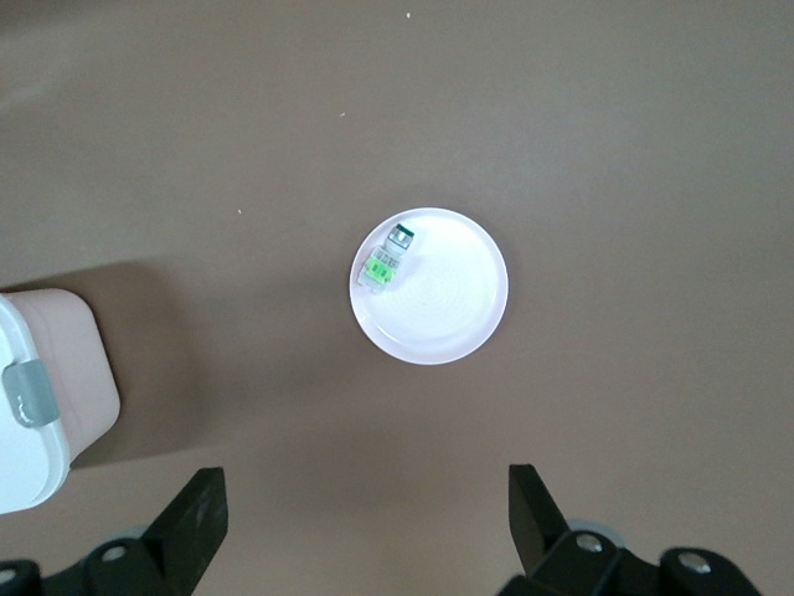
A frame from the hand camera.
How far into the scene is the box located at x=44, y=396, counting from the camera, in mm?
468

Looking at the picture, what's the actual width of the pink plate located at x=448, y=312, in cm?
18.5

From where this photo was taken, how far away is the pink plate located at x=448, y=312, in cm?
57.9

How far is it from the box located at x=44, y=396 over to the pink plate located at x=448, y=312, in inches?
17.0

